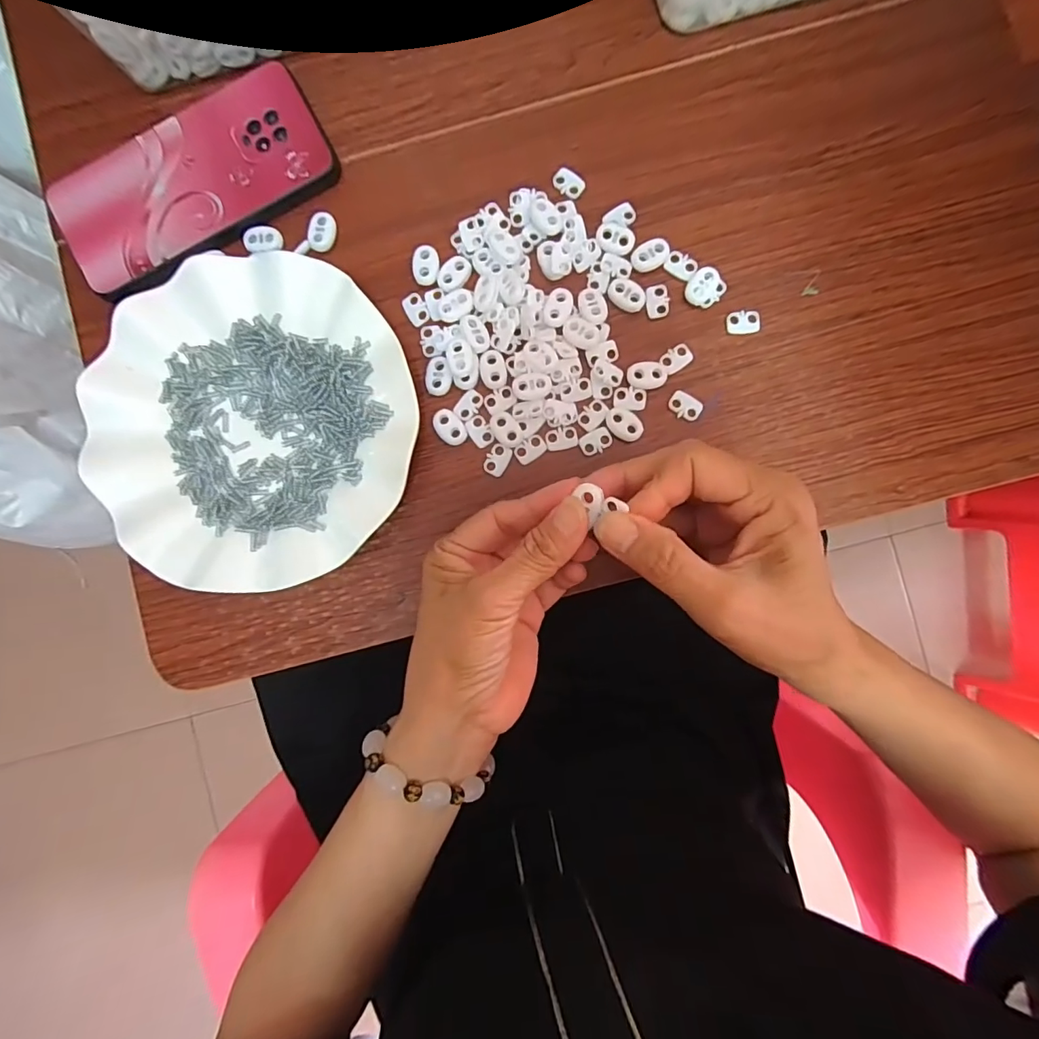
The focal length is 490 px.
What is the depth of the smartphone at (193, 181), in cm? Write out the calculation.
Edges: (71, 253), (314, 114)
Actual size across the view ≈ 16.7 cm
Size in the image = √((314 − 71)² + (253 − 114)²) = 280 px
Distance from the camera = focal length × actual size ÷ size in the image = 490 × 16.7 ÷ 280 = 29.2 cm
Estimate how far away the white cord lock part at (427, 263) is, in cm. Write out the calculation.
Edges: (425, 245), (425, 286)
Actual size across the view ≈ 2.5 cm
Size in the image = 286 − 245 = 41 px
Distance from the camera = focal length × actual size ÷ size in the image = 490 × 2.5 ÷ 41 = 29.9 cm
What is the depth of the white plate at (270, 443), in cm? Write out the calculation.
Edges: (81, 413), (420, 413)
Actual size across the view ≈ 19.5 cm
Size in the image = 420 − 81 = 339 px
Distance from the camera = focal length × actual size ÷ size in the image = 490 × 19.5 ÷ 339 = 28.2 cm
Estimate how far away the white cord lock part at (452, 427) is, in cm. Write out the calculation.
Edges: (438, 410), (461, 444)
Actual size across the view ≈ 2.4 cm
Size in the image = √((461 − 438)² + (444 − 410)²) = 41 px
Distance from the camera = focal length × actual size ÷ size in the image = 490 × 2.4 ÷ 41 = 28.7 cm
